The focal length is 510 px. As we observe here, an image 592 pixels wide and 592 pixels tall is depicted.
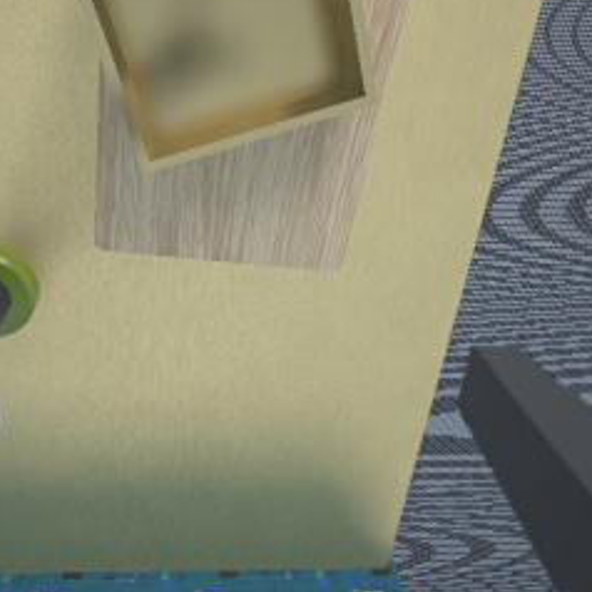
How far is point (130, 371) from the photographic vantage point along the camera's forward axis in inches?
20.43

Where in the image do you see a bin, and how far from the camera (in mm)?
[230, 16], 367 mm

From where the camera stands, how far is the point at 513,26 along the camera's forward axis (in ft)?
1.38

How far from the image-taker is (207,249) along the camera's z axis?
466 millimetres

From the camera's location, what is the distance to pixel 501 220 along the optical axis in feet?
4.67

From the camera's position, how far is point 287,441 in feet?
1.98

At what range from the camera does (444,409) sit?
1733 mm

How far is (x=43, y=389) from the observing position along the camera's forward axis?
0.51 m

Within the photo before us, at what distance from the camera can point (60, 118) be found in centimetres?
38.1
